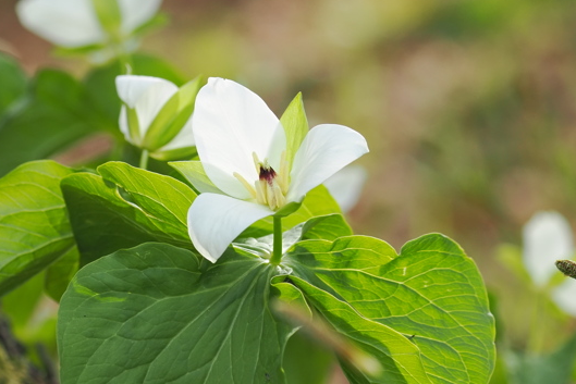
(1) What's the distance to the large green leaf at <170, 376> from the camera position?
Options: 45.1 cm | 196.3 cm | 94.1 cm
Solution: 45.1 cm
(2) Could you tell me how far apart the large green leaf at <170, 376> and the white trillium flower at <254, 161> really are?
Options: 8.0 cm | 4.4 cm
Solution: 8.0 cm
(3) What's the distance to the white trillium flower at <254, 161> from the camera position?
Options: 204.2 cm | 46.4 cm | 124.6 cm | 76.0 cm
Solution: 46.4 cm
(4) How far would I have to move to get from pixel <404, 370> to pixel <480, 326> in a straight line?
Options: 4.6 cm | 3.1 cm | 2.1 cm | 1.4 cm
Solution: 3.1 cm
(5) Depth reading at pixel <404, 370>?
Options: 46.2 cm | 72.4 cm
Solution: 46.2 cm
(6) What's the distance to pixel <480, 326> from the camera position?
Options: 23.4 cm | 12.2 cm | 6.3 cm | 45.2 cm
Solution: 45.2 cm
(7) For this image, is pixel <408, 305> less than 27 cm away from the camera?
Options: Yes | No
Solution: No
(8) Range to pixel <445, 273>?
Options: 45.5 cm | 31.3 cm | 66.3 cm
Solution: 45.5 cm
